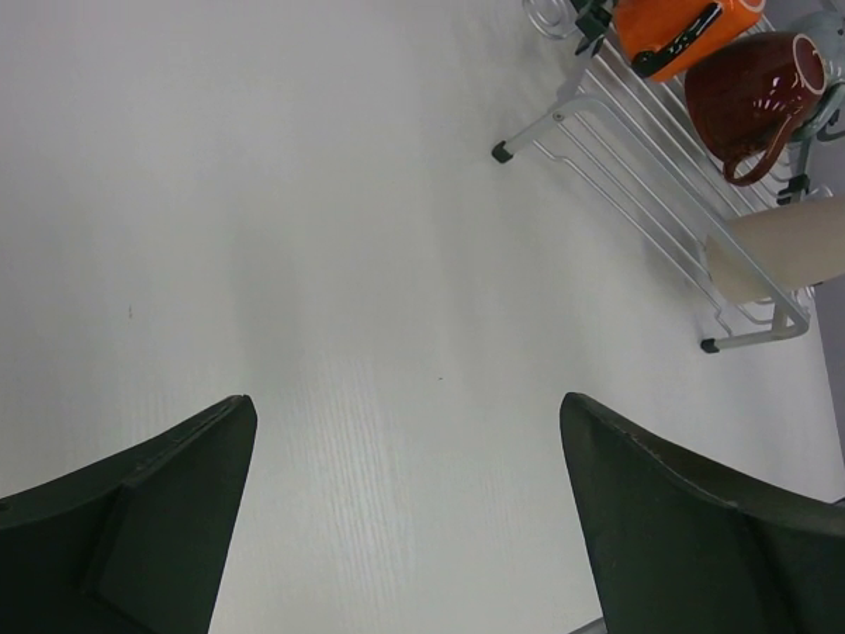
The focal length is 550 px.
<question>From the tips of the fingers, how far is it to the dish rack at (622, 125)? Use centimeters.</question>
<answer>approximately 31.6 centimeters</answer>
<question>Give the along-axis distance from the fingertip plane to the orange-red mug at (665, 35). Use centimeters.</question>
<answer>approximately 39.4 centimeters</answer>
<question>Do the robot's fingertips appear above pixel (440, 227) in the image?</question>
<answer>no</answer>
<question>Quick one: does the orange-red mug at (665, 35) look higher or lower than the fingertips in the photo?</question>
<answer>higher</answer>
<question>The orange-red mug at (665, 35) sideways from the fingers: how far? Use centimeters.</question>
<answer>21.0 centimeters right</answer>
